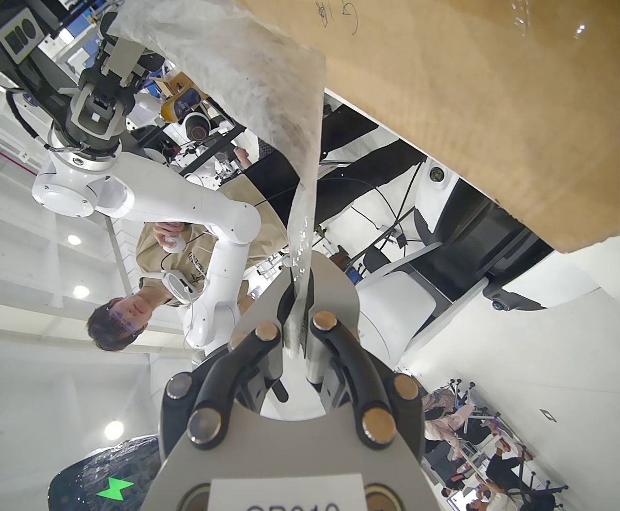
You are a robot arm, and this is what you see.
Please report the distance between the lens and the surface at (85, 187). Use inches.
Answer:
About 11.5 in.
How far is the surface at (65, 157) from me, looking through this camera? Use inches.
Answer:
Roughly 9.9 in from the viewpoint.
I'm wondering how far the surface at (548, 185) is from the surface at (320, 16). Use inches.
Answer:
Roughly 5.7 in.
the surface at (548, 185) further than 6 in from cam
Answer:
no
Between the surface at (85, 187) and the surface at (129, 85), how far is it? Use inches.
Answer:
That's roughly 6.0 in.
